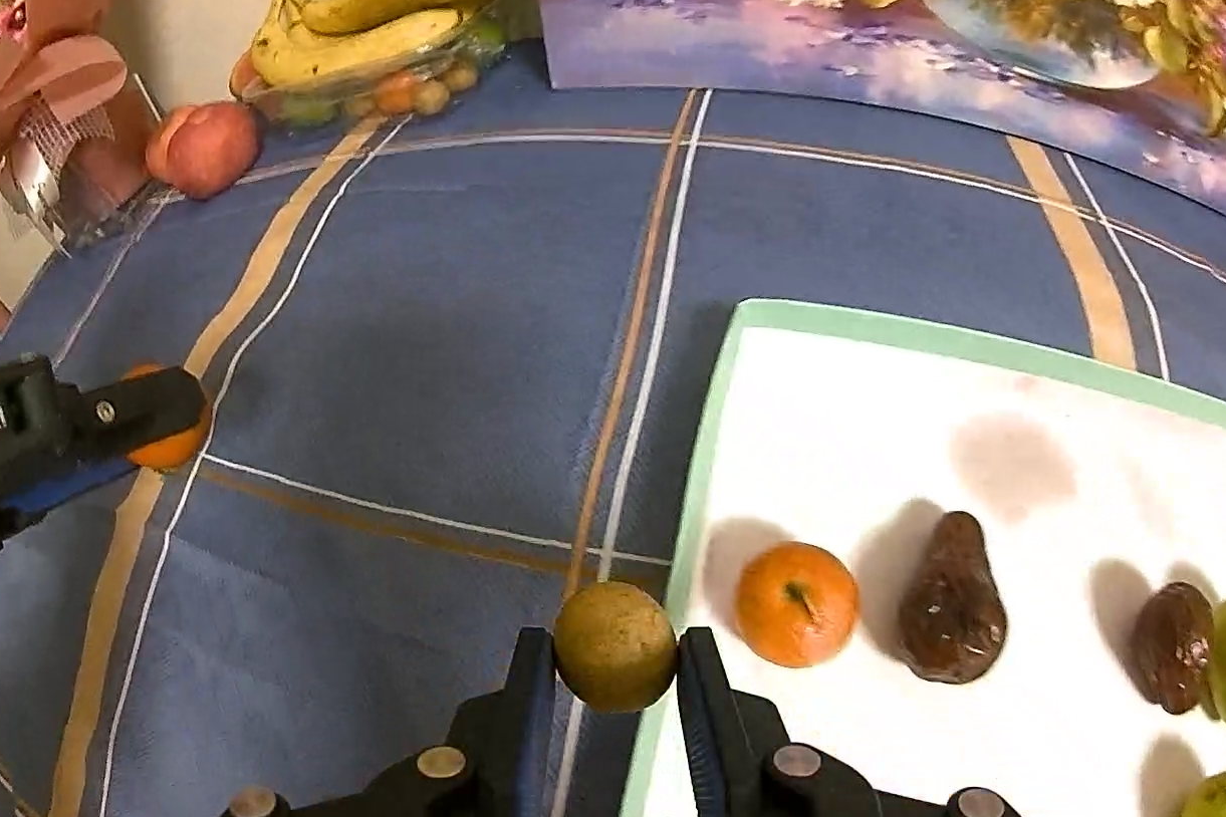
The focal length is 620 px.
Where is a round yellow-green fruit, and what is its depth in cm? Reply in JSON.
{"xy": [615, 647], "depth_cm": 11.2}
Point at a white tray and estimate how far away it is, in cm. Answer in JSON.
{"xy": [846, 451], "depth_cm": 20.0}
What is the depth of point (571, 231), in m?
0.26
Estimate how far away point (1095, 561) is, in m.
0.17
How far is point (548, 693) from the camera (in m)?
0.11
